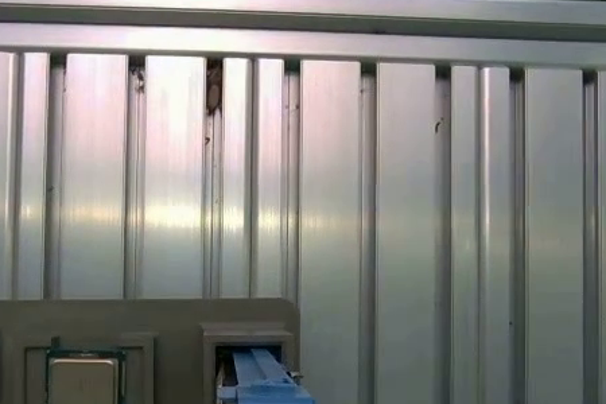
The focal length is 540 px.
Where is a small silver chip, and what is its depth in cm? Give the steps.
Position in the image: (82, 384)
Endpoints: (47, 391), (119, 391)
Apparent size = 119 - 47 = 72 px
Physical size ≈ 3.3 cm
Distance from the camera = focal length * physical size / apparent size = 540 * 3.3 / 72 = 24.8 cm
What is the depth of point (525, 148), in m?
0.28
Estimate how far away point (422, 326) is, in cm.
27.6
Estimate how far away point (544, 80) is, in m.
0.28
